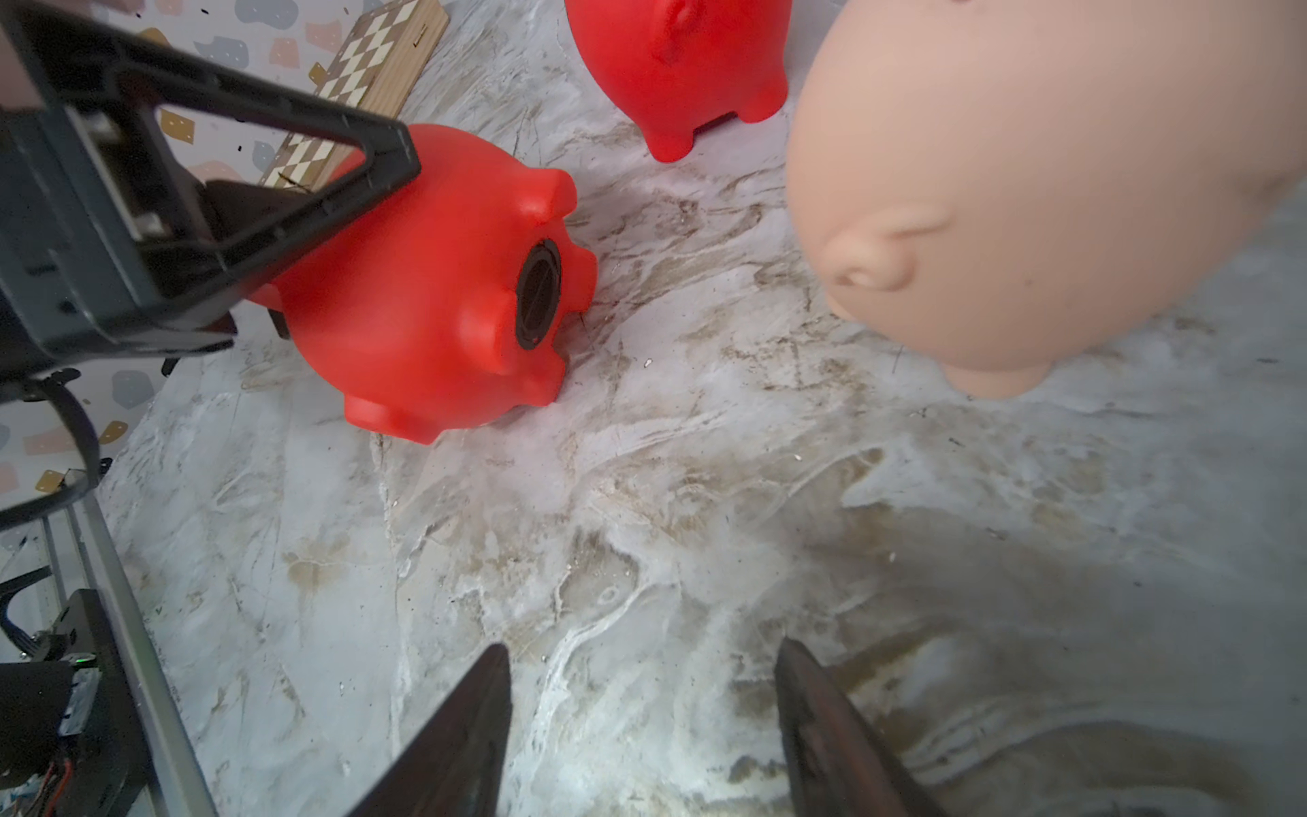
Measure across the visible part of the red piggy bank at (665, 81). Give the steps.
True span ≈ 9.0 cm
Endpoints: (595, 81), (786, 81)
Span in the image = 786 - 595 = 191 px
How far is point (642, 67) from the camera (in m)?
0.19
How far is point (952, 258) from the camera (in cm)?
9.2
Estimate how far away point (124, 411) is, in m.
0.50
